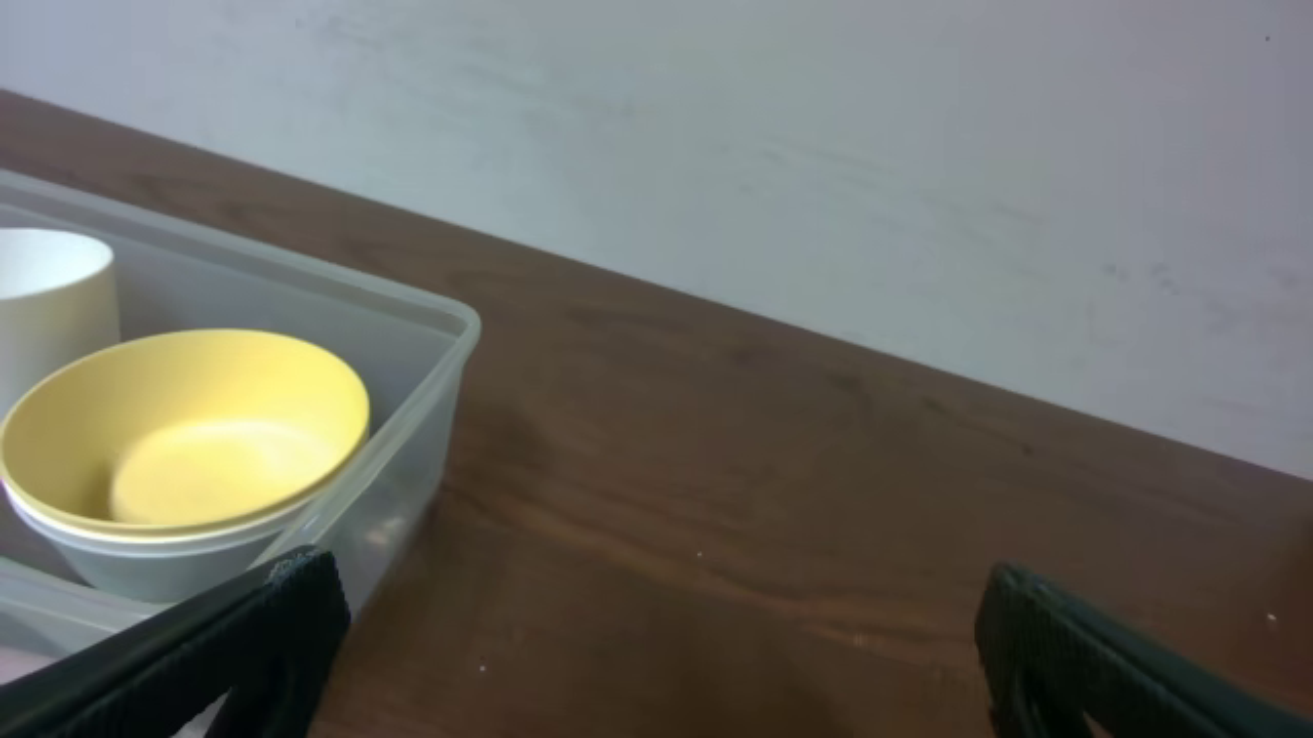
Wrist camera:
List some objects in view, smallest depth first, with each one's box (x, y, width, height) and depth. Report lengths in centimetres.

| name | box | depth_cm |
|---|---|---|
| white cup | [0, 230, 119, 188] | 25.7 |
| yellow bowl | [0, 330, 369, 207] | 28.0 |
| gray plastic bin | [0, 170, 480, 488] | 30.0 |

